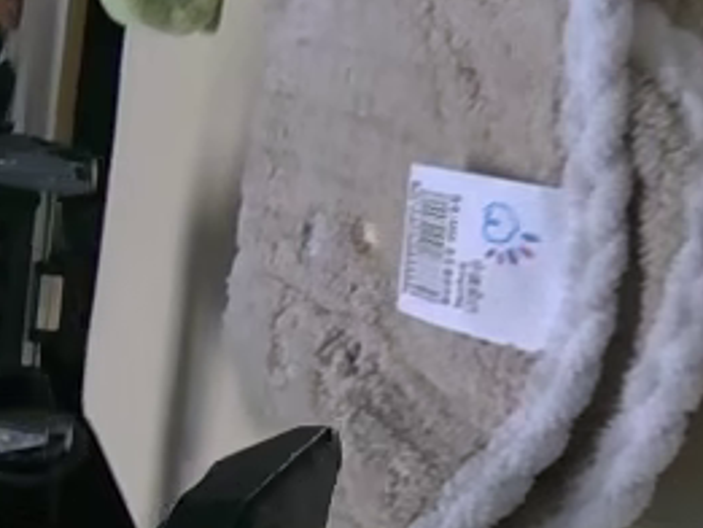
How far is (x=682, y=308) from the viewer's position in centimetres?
14.4

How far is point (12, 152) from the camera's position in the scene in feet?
1.288

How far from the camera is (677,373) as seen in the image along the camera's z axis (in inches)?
5.71

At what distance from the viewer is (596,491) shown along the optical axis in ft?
0.503

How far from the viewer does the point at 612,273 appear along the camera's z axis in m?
0.149
